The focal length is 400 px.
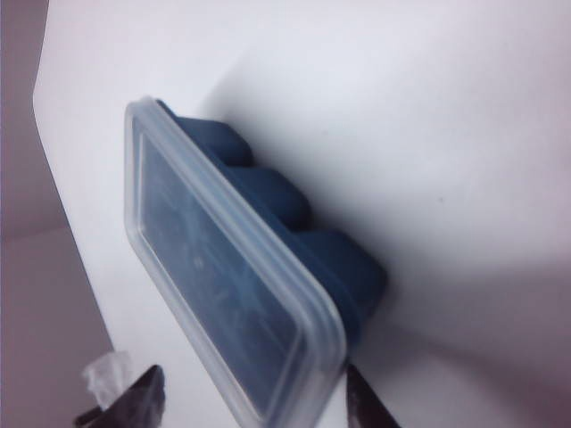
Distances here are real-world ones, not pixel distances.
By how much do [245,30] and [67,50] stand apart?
10.48 inches

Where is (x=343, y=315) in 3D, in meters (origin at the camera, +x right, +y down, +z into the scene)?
(0.014, 0.027, 0.105)

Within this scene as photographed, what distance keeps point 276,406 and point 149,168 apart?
9.3 cm

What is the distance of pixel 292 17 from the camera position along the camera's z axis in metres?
0.131

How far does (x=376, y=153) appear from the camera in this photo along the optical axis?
118 millimetres

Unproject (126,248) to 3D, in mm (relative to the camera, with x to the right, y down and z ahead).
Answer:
(-144, 31, 356)

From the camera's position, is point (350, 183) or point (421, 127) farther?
point (350, 183)

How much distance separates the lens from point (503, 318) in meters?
0.100

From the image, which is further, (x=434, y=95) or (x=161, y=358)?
(x=161, y=358)

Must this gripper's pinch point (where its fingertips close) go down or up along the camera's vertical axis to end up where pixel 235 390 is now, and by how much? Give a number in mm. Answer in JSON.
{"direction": "down", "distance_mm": 26}

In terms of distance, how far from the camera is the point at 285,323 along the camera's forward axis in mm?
110

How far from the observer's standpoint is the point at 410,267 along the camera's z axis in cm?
11.8

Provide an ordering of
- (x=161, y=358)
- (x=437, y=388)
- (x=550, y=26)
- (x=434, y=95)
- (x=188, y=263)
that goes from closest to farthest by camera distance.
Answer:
(x=550, y=26) → (x=434, y=95) → (x=437, y=388) → (x=188, y=263) → (x=161, y=358)

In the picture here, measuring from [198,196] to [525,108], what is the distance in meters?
0.090

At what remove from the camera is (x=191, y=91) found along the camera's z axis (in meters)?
0.195

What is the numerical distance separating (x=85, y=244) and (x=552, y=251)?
50.3 cm

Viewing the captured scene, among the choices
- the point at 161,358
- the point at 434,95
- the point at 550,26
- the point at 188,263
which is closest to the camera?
the point at 550,26

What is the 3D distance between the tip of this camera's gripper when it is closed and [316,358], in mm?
17

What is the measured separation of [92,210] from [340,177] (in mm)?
361

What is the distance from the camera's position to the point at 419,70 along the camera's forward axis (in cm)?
10.2

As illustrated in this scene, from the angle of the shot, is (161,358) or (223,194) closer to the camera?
(223,194)

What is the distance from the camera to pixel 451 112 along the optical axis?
3.85 inches

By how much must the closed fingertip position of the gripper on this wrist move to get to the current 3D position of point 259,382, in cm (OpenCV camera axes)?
(-0.1, 1.7, 3.4)

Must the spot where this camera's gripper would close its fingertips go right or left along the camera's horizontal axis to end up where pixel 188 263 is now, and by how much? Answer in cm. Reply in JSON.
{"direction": "left", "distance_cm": 2.9}

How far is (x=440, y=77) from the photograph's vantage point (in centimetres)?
9.8

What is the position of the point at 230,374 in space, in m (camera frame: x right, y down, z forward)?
(-0.021, 0.057, 0.144)

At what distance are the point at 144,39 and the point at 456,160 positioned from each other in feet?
0.627
